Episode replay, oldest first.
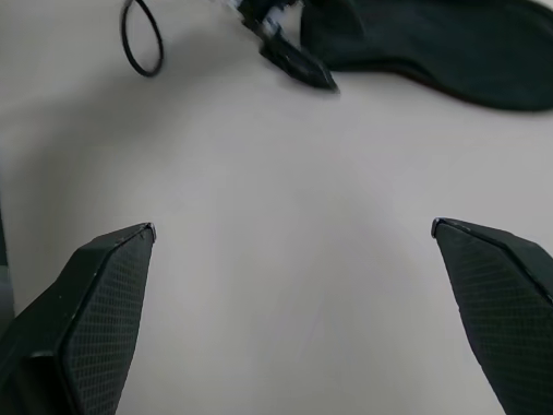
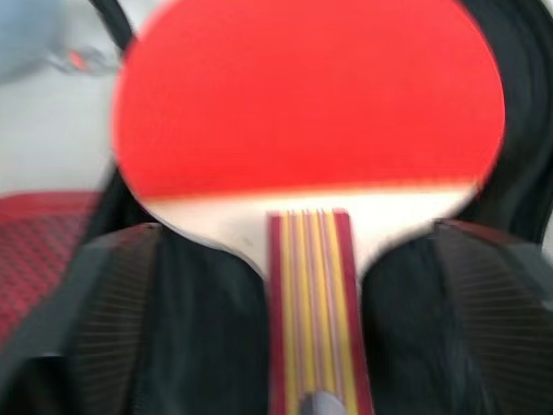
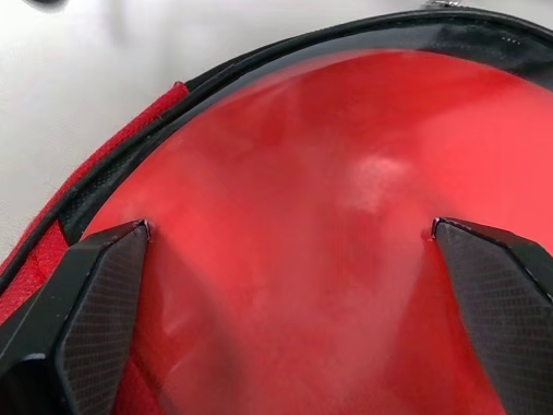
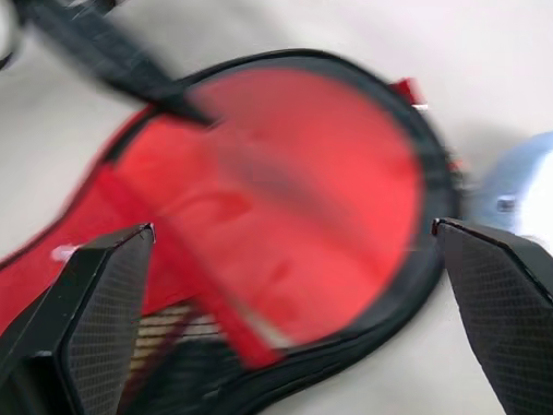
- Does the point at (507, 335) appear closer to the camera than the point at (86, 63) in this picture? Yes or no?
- yes
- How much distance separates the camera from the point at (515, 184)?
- It's 20.6 cm away.
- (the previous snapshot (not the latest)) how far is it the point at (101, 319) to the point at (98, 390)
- Roughly 1.1 cm.
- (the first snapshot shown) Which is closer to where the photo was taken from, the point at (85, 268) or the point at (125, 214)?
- The point at (85, 268) is closer to the camera.
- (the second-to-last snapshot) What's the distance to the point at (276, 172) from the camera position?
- 10.9 cm or so.
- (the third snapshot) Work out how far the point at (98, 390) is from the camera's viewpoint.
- Depth: 6.9 cm.
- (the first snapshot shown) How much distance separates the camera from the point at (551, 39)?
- Around 44.3 cm.
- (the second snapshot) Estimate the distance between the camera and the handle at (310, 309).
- It's 12.7 cm away.
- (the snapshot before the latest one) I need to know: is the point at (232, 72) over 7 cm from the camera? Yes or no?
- yes
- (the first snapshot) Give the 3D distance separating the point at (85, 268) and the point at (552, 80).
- They're about 45.8 cm apart.
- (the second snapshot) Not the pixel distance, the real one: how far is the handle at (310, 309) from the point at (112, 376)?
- Best guess: 6.7 cm.
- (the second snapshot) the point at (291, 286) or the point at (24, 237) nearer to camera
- Closer: the point at (291, 286)
